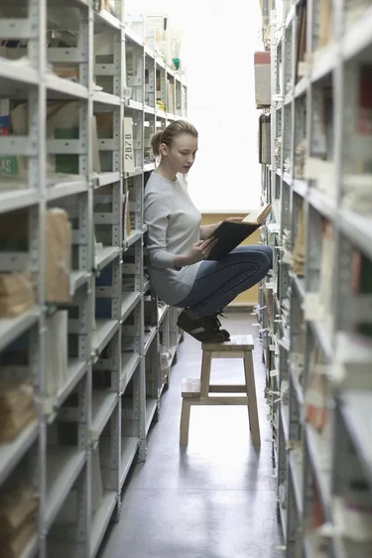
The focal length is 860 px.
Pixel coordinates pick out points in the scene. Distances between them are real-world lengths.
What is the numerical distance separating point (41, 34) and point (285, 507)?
89.6 inches

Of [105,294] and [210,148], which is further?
[210,148]

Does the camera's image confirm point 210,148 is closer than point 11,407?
No

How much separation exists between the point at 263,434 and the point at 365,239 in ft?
12.8

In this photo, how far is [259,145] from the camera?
6.37 m

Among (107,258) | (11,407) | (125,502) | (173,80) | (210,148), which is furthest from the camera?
(210,148)

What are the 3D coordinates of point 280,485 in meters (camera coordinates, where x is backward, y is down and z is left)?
(-4.02, 0.96, -0.44)

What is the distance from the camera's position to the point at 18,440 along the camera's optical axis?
2.21m

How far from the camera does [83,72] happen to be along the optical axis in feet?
9.74

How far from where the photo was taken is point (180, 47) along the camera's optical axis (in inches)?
290

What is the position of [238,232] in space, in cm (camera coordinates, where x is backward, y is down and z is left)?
(-442, -24, -27)

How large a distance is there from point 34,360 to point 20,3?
4.21ft

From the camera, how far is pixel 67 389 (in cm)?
274

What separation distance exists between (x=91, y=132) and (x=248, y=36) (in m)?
6.07

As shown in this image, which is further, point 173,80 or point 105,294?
point 173,80

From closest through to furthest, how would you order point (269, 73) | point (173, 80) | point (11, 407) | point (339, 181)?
point (339, 181)
point (11, 407)
point (269, 73)
point (173, 80)

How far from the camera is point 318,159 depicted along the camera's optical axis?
2.47 metres

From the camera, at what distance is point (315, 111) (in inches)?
99.5

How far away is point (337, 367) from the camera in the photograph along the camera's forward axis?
1.67 meters

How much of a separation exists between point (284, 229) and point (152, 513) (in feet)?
4.70

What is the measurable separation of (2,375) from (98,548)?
4.49ft

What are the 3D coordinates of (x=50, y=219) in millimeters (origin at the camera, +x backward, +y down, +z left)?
(-2356, -162, 372)

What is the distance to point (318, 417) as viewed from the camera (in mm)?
2409
